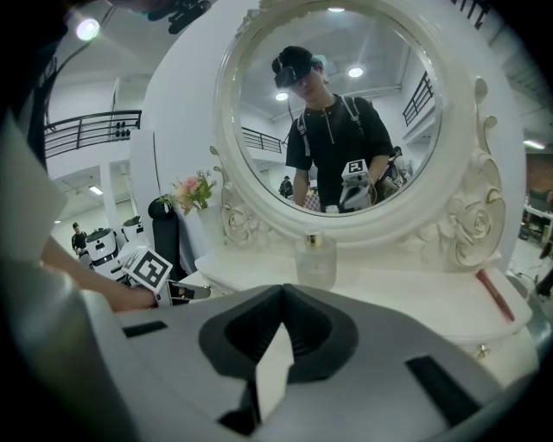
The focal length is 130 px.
dist the spot at (198, 276) to the spot at (390, 299), in centimeters?
=> 57.1
Answer this for the image: the spot at (275, 293) closer to the camera than the spot at (164, 186)? Reply YES or NO.
=> YES
What's the depth to the spot at (390, 299), in centimeters?
=> 13.8
In terms of depth, which comes first from the camera: the spot at (229, 138) or the spot at (198, 276)?
=> spot at (229, 138)
How far does the spot at (359, 291) lie from the point of view of this shot, in centimeters?
=> 16.9
Say the depth of the spot at (346, 246). Report lengths in centimeters.
=> 20.5
